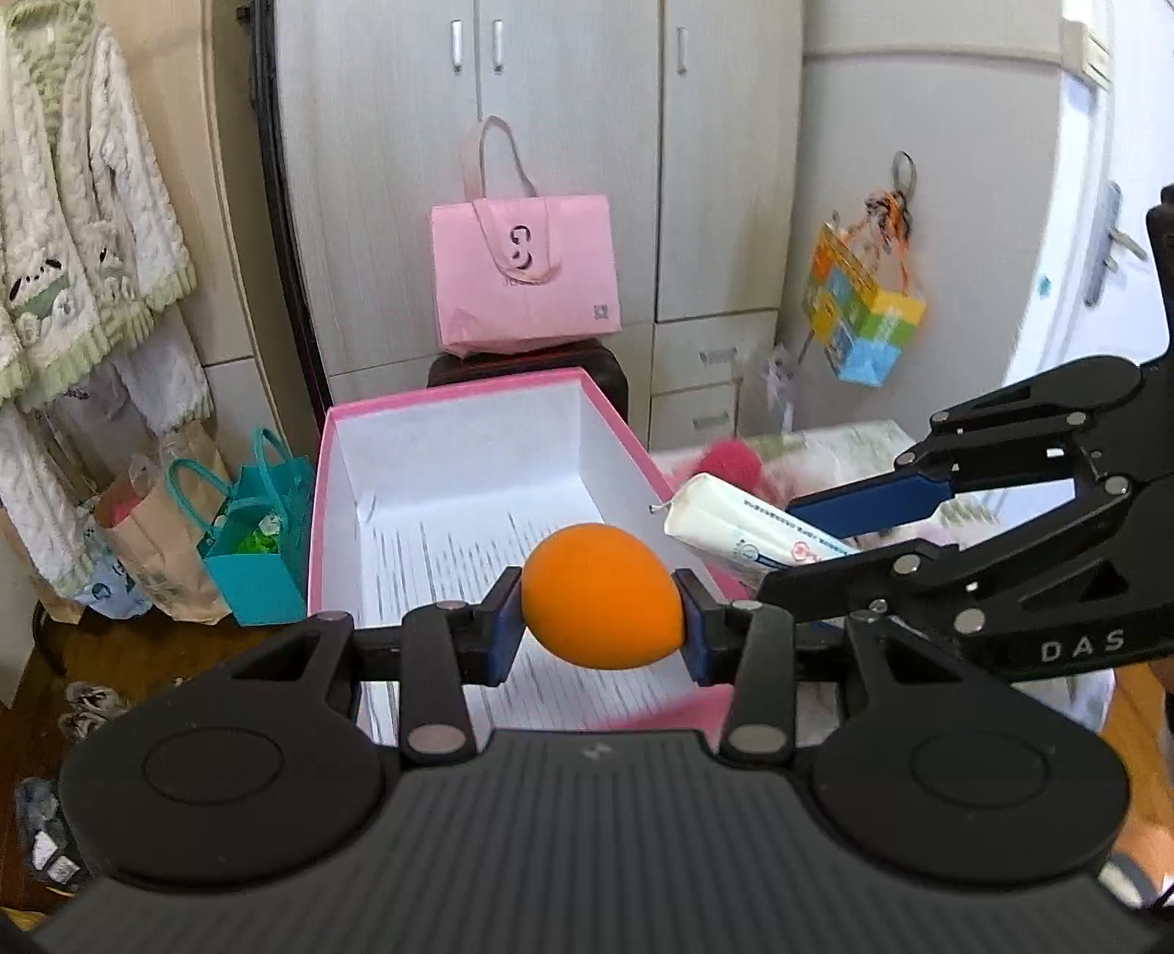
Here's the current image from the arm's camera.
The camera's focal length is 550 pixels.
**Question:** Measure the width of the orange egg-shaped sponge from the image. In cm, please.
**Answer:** 3.8cm

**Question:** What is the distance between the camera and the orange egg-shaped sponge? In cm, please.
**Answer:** 12.2cm

